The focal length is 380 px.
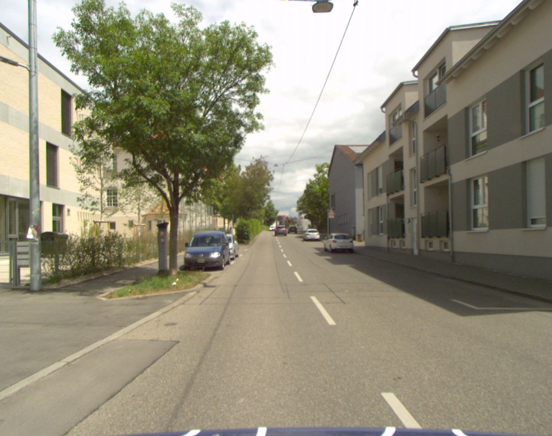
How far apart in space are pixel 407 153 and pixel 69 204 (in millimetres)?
21105

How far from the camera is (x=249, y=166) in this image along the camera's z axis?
4210 centimetres

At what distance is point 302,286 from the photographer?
1189 centimetres

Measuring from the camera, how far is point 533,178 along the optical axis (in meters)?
12.1

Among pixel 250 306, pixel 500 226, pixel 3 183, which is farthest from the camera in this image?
pixel 3 183

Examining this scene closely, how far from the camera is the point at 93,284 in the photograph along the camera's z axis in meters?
12.0

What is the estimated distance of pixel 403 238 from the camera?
895 inches

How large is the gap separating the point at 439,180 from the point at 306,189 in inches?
2258

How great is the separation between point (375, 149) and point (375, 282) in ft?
60.5

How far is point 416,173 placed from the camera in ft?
72.4

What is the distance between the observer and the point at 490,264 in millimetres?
14024

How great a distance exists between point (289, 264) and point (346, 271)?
387cm

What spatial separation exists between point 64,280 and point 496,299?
1257cm

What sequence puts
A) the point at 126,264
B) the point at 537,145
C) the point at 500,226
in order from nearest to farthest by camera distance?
the point at 537,145
the point at 500,226
the point at 126,264

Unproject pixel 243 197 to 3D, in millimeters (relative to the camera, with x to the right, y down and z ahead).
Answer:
(-3703, -2222, 42772)

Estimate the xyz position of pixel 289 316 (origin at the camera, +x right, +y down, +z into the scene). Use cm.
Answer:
(27, 204, 775)

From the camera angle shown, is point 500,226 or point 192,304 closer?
point 192,304

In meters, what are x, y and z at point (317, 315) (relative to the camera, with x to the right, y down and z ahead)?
(0.86, 2.02, 7.78)

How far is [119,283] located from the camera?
1233cm

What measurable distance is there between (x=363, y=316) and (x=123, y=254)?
11.7 metres

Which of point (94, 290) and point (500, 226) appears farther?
point (500, 226)

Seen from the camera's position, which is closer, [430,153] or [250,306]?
[250,306]

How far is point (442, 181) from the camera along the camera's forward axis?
1794 centimetres
